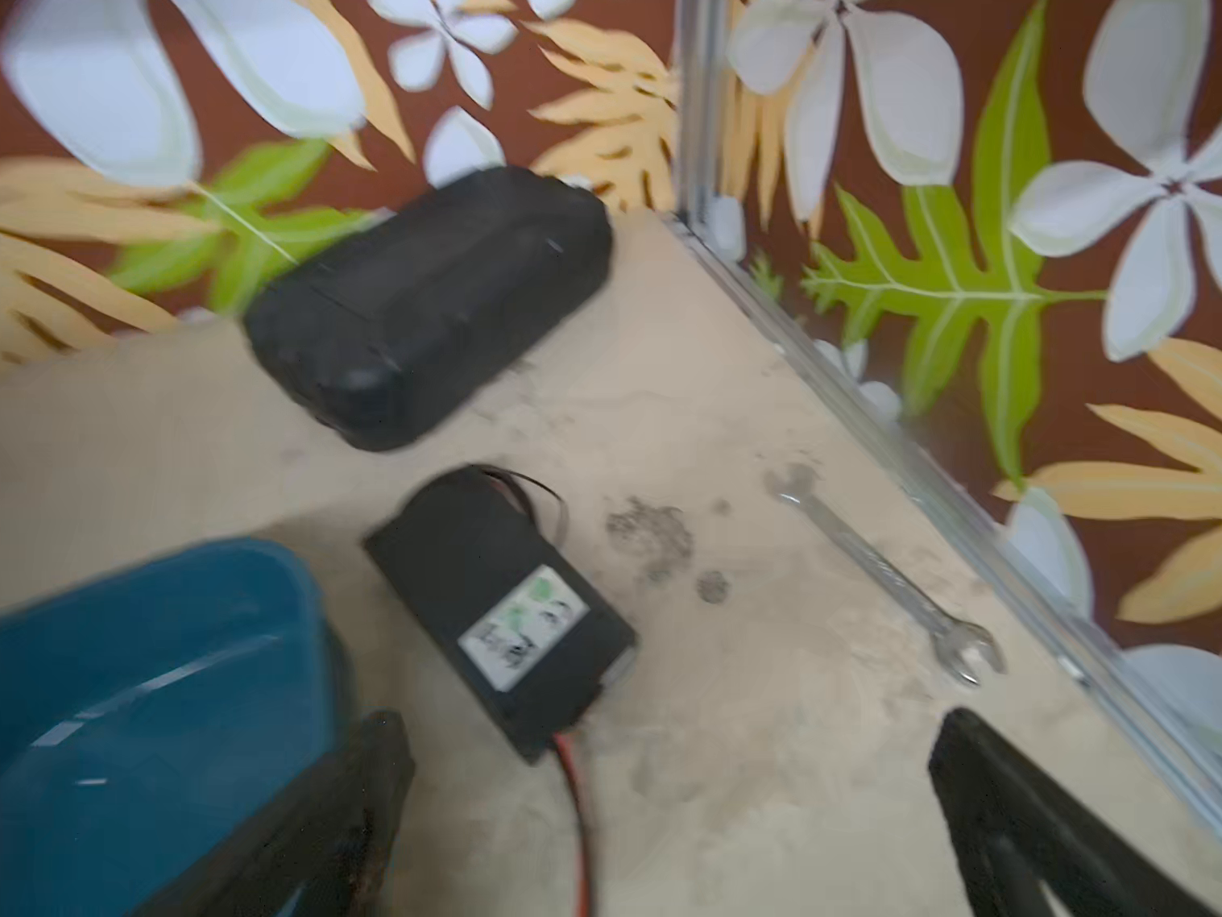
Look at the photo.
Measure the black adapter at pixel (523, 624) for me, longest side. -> 5.5 in
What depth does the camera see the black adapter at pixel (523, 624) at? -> 10.0 in
